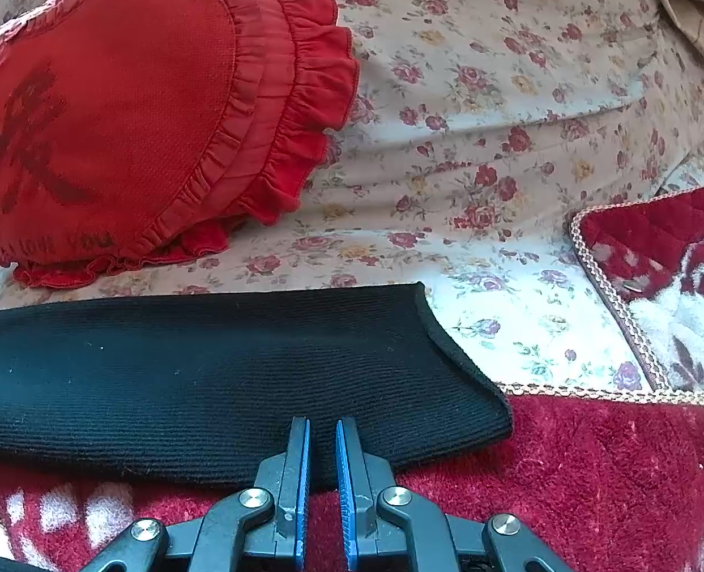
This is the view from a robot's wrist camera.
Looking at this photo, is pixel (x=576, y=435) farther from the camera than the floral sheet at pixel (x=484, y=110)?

no

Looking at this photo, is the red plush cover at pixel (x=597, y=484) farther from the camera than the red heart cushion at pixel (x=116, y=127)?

no

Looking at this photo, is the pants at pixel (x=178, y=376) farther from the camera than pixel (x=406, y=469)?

yes

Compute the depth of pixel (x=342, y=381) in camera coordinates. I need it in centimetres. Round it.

Close to 13 cm.

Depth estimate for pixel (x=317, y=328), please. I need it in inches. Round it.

It's roughly 7 in from the lens.

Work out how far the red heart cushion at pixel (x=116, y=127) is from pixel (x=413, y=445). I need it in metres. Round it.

About 0.26 m.

